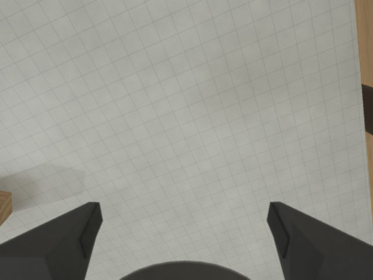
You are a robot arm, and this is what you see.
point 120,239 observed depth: 24.5 centimetres
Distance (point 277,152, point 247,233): 9.5 centimetres
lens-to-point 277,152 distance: 20.8 centimetres
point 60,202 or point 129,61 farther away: point 60,202
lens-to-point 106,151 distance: 20.2 centimetres
